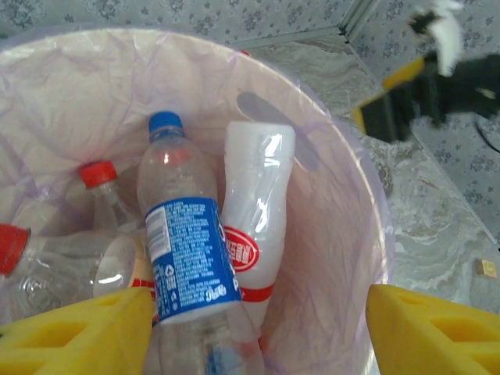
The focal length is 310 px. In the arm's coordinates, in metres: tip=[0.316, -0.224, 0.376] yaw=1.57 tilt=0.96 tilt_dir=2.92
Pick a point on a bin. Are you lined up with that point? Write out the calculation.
Bin: pixel (82, 89)
Going straight down, the gripper lands at: (206, 324)
Gap right in the image ~ -0.103 m
Gap up in the image ~ 0.152 m
Image right, in the arm's axes = (cos(yaw), sin(yaw)) = (cos(1.57), sin(1.57)) = (0.001, 1.000)
Image up, in the arm's axes = (-sin(yaw), cos(yaw)) = (-1.000, 0.001)
Move = gap right * image right + gap up * image up = -0.103 * (0.001, 1.000) + 0.152 * (-1.000, 0.001) = (-0.152, -0.103) m
Goal = tip + move = (0.316, -0.224) + (-0.152, -0.103) = (0.164, -0.327) m
Length of the move = sqrt((-0.152)**2 + (-0.103)**2) = 0.184 m
Lined up (within 0.02 m)? 0.184 >= 0.02, so no
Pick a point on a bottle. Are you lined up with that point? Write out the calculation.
Bottle: pixel (259, 148)
Going straight down, the gripper lands at: (206, 324)
Gap right in the image ~ 0.028 m
Gap up in the image ~ 0.120 m
Image right, in the arm's axes = (cos(yaw), sin(yaw)) = (cos(1.57), sin(1.57)) = (0.001, 1.000)
Image up, in the arm's axes = (-sin(yaw), cos(yaw)) = (-1.000, 0.001)
Move = gap right * image right + gap up * image up = 0.028 * (0.001, 1.000) + 0.120 * (-1.000, 0.001) = (-0.120, 0.028) m
Goal = tip + move = (0.316, -0.224) + (-0.120, 0.028) = (0.196, -0.196) m
Length of the move = sqrt((-0.120)**2 + 0.028**2) = 0.123 m
Lined up (within 0.02 m)? 0.123 >= 0.02, so no
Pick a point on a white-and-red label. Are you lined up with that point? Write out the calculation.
White-and-red label: pixel (242, 248)
Going straight down, the gripper lands at: (206, 324)
Gap right in the image ~ 0.027 m
Gap up in the image ~ 0.056 m
Image right, in the arm's axes = (cos(yaw), sin(yaw)) = (cos(1.57), sin(1.57)) = (0.001, 1.000)
Image up, in the arm's axes = (-sin(yaw), cos(yaw)) = (-1.000, 0.001)
Move = gap right * image right + gap up * image up = 0.027 * (0.001, 1.000) + 0.056 * (-1.000, 0.001) = (-0.056, 0.027) m
Goal = tip + move = (0.316, -0.224) + (-0.056, 0.027) = (0.260, -0.197) m
Length of the move = sqrt((-0.056)**2 + 0.027**2) = 0.062 m
Lined up (within 0.02 m)? 0.062 >= 0.02, so no
